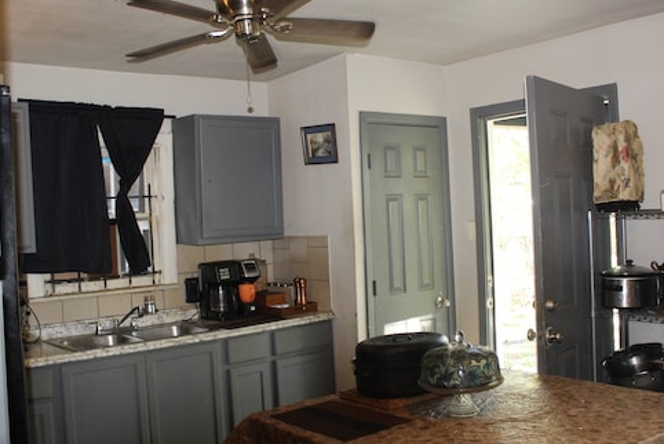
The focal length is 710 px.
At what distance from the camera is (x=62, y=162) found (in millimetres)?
4313

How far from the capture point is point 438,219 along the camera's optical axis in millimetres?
4873

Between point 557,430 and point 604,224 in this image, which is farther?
point 604,224

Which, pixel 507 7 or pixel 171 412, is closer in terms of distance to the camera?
pixel 507 7

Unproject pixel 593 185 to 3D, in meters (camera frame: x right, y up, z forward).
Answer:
(1.41, 0.20, 3.78)

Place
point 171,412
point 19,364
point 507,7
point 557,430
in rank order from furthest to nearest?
point 171,412 > point 507,7 > point 557,430 > point 19,364

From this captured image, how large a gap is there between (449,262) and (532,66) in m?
1.43

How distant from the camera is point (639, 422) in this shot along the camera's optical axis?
2.21m

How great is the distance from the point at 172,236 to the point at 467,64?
2315mm

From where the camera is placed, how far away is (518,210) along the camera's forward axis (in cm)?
627

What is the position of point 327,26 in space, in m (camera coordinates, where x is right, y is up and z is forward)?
(-0.02, 0.81, 2.93)

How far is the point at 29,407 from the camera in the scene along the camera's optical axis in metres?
3.63

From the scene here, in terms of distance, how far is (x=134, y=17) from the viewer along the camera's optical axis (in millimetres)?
3416

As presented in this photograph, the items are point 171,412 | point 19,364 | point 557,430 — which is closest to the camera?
point 19,364

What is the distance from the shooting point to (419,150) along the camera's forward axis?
15.7ft

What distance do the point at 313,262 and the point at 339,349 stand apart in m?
0.61

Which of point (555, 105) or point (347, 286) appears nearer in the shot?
point (555, 105)

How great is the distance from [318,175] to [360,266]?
0.69 m

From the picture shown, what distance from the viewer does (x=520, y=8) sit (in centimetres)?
353

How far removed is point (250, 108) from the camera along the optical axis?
5127 millimetres

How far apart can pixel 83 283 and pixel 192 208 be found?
82 cm

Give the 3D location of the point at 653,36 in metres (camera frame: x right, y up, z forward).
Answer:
(1.74, 1.00, 3.76)

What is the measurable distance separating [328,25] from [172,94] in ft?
7.27
